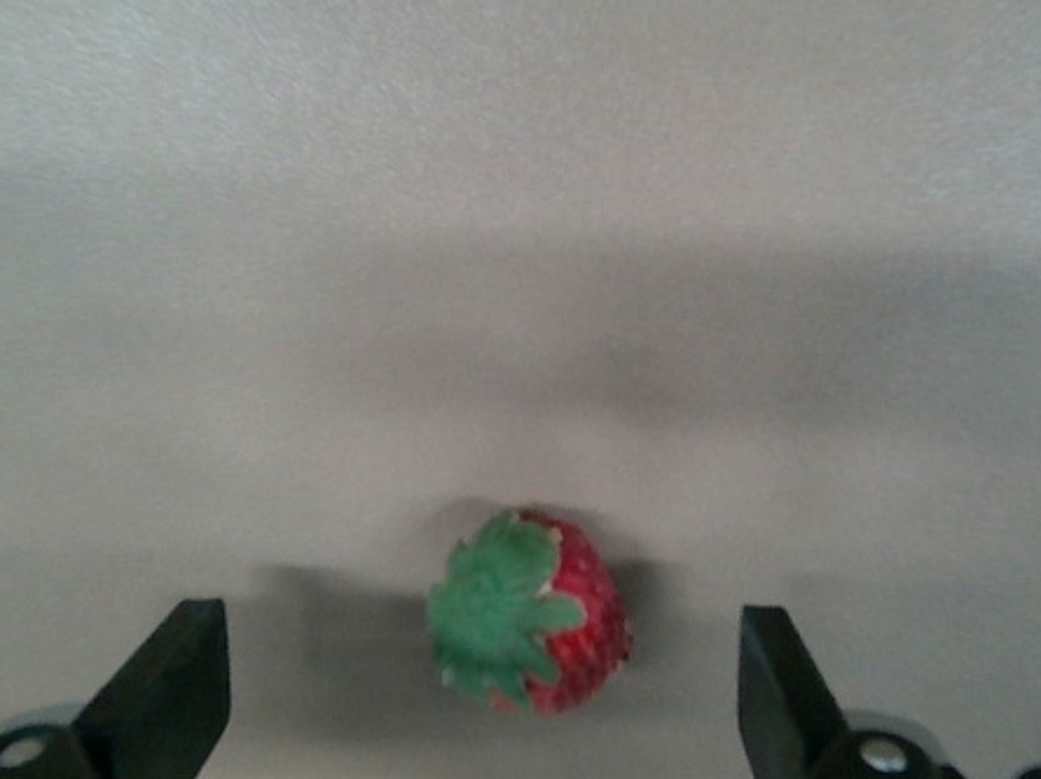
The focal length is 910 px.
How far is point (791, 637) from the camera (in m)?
0.14
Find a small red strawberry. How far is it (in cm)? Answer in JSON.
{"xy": [529, 628], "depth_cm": 14.8}
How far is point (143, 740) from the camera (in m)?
0.12
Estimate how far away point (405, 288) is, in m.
0.16
